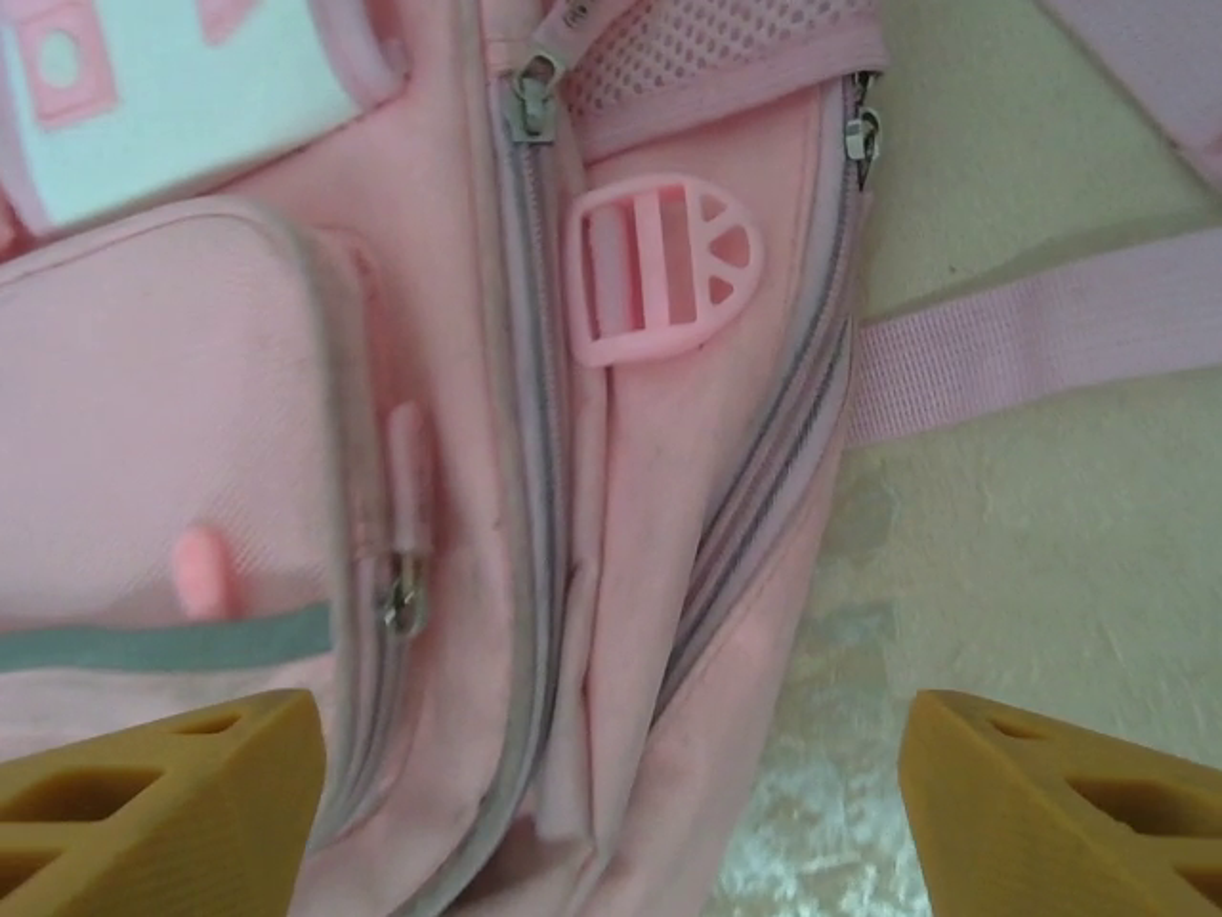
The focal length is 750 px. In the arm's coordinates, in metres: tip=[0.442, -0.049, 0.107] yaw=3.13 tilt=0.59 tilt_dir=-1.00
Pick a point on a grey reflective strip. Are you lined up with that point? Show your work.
Grey reflective strip: pixel (298, 635)
Going straight down, the gripper lands at: (717, 630)
Error right in the image ≈ -0.070 m
Error up in the image ≈ 0.001 m
Image right, in the arm's axes = (cos(yaw), sin(yaw)) = (cos(3.13), sin(3.13)) = (-1.000, 0.012)
Image up, in the arm's axes = (-sin(yaw), cos(yaw)) = (-0.012, -1.000)
Move = error right * image right + error up * image up = -0.070 * (-1.000, 0.012) + 0.001 * (-0.012, -1.000) = (0.070, -0.002) m
Goal = tip + move = (0.442, -0.049) + (0.070, -0.002) = (0.512, -0.051) m
Distance to move = sqrt(0.070^2 + (-0.002)^2) = 0.070 m
Lined up (within 0.02 m)? 0.070 >= 0.02, so no
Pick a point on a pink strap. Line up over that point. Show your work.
Pink strap: pixel (1131, 314)
Going straight down, the gripper lands at: (717, 630)
Error right in the image ≈ 0.077 m
Error up in the image ≈ 0.063 m
Image right, in the arm's axes = (cos(yaw), sin(yaw)) = (cos(3.13), sin(3.13)) = (-1.000, 0.012)
Image up, in the arm's axes = (-sin(yaw), cos(yaw)) = (-0.012, -1.000)
Move = error right * image right + error up * image up = 0.077 * (-1.000, 0.012) + 0.063 * (-0.012, -1.000) = (-0.078, -0.062) m
Goal = tip + move = (0.442, -0.049) + (-0.078, -0.062) = (0.364, -0.111) m
Distance to move = sqrt((-0.078)^2 + (-0.062)^2) = 0.100 m
Lined up before moving (within 0.02 m)? 0.100 >= 0.02, so no
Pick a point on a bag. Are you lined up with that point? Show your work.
Bag: pixel (430, 415)
Going straight down, the gripper lands at: (717, 630)
Error right in the image ≈ -0.055 m
Error up in the image ≈ 0.043 m
Image right, in the arm's axes = (cos(yaw), sin(yaw)) = (cos(3.13), sin(3.13)) = (-1.000, 0.012)
Image up, in the arm's axes = (-sin(yaw), cos(yaw)) = (-0.012, -1.000)
Move = error right * image right + error up * image up = -0.055 * (-1.000, 0.012) + 0.043 * (-0.012, -1.000) = (0.054, -0.044) m
Goal = tip + move = (0.442, -0.049) + (0.054, -0.044) = (0.496, -0.093) m
Distance to move = sqrt(0.054^2 + (-0.044)^2) = 0.070 m
Lined up (within 0.02 m)? 0.070 >= 0.02, so no
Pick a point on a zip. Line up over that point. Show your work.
Zip: pixel (760, 497)
Going straight down, the gripper lands at: (717, 630)
Error right in the image ≈ 0.009 m
Error up in the image ≈ 0.027 m
Image right, in the arm's axes = (cos(yaw), sin(yaw)) = (cos(3.13), sin(3.13)) = (-1.000, 0.012)
Image up, in the arm's axes = (-sin(yaw), cos(yaw)) = (-0.012, -1.000)
Move = error right * image right + error up * image up = 0.009 * (-1.000, 0.012) + 0.027 * (-0.012, -1.000) = (-0.009, -0.027) m
Goal = tip + move = (0.442, -0.049) + (-0.009, -0.027) = (0.433, -0.076) m
Distance to move = sqrt((-0.009)^2 + (-0.027)^2) = 0.028 m
Lined up before moving (within 0.02 m)? 0.028 >= 0.02, so no
